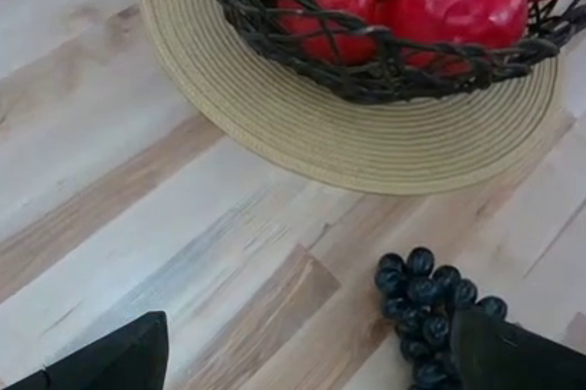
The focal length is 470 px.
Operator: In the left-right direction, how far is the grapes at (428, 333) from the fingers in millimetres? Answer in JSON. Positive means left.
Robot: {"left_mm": -83}
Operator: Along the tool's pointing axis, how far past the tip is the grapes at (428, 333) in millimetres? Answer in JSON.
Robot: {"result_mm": 144}
